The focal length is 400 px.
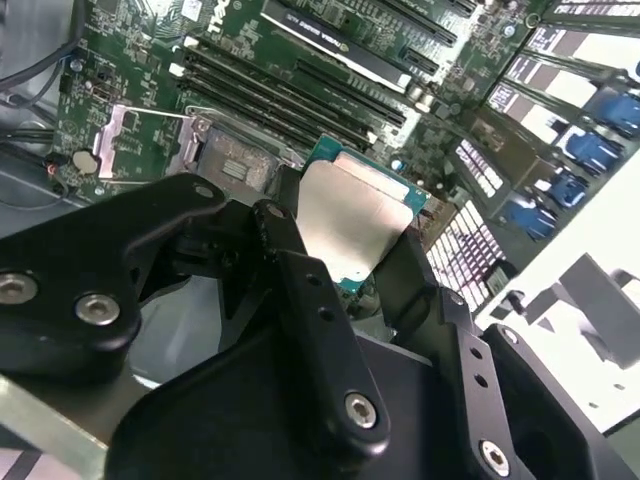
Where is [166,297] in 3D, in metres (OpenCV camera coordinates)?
(-0.120, 0.047, 0.310)

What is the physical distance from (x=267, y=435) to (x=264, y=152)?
0.905ft

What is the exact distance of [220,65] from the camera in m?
0.283

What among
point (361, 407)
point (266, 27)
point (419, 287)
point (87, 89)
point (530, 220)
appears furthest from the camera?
point (87, 89)

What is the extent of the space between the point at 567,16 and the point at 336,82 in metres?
0.149

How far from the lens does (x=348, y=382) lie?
6.5 cm

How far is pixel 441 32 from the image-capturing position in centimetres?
26.3

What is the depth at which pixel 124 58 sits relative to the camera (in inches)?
11.28

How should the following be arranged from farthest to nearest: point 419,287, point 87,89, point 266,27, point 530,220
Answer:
1. point 87,89
2. point 266,27
3. point 530,220
4. point 419,287

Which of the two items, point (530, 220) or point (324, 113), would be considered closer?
point (530, 220)

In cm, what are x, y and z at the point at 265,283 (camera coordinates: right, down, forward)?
(-1.2, 1.0, 9.0)

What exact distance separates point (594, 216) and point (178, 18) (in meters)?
0.278

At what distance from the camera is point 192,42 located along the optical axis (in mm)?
264

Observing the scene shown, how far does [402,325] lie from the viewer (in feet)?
0.414

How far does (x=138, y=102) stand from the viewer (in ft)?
0.993

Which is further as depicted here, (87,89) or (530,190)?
(87,89)

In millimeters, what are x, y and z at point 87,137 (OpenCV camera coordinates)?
(-188, -82, 319)

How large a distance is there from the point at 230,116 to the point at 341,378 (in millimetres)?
275

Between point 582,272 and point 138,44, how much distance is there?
0.383 metres

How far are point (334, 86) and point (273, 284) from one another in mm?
234

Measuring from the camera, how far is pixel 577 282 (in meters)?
0.318

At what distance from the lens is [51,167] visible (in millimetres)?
315

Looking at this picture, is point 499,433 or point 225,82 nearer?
point 499,433
